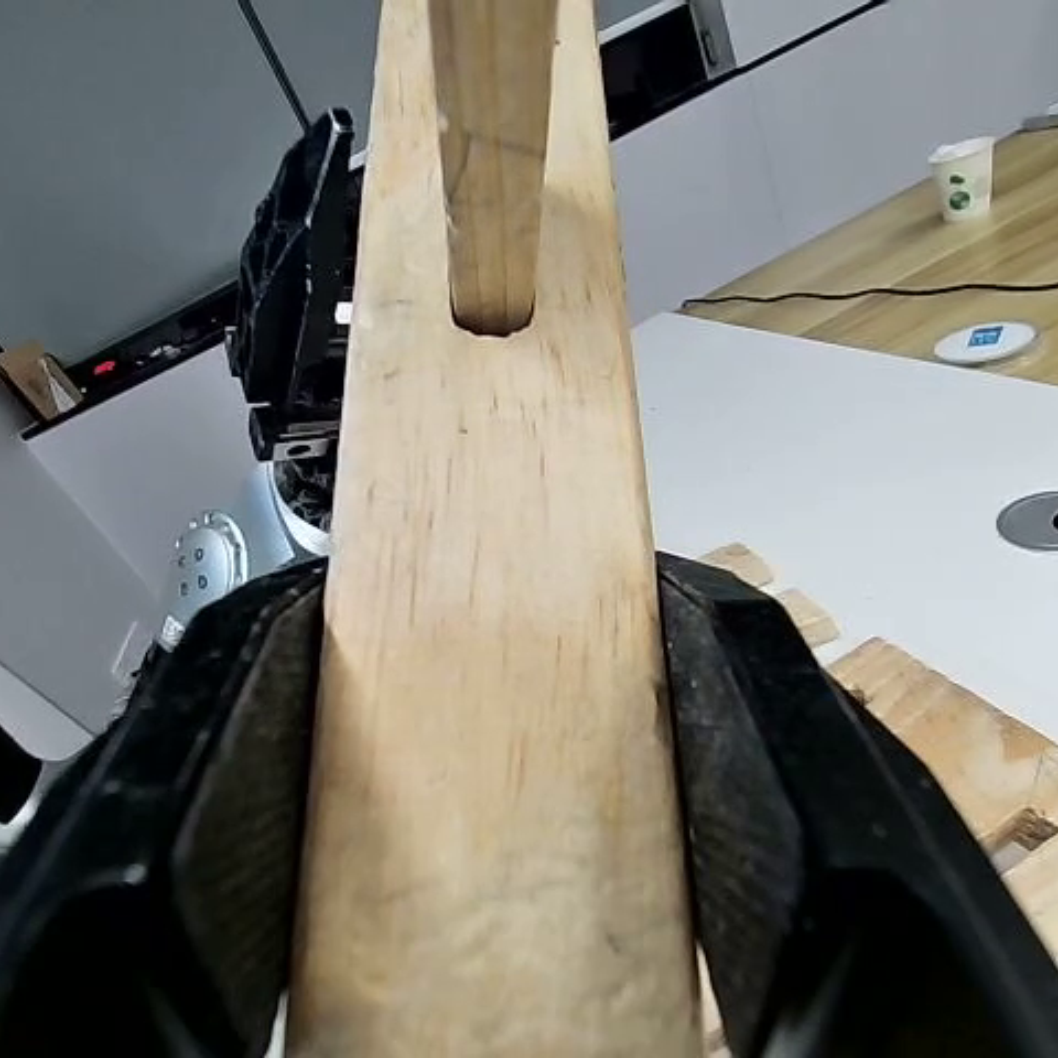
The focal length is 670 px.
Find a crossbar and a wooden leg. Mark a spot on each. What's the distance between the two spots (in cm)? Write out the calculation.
Crossbar: pixel (501, 133), depth ≈ 7.5 cm
Wooden leg: pixel (490, 441), depth ≈ 8.9 cm
Offset in the image plane ≈ 3.2 cm
Depth offset = 8.9 − 7.5 = 1.4 cm
Total distance = √(offset in the image plane² + depth offset²) = √(3.2² + 1.4²) = 3.5 cm
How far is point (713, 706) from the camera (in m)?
0.066
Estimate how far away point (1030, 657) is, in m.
0.340
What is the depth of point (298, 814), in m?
0.072
